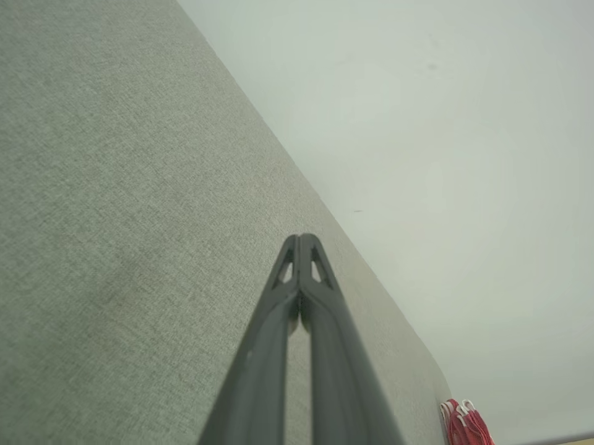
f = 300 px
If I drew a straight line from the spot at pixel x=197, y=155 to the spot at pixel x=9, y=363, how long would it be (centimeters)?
20cm
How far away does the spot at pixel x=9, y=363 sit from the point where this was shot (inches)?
4in
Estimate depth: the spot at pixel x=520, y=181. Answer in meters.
0.58m
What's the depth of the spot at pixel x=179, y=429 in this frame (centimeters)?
15cm
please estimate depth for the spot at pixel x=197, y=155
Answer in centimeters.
27cm
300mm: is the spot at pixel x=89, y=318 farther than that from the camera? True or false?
False
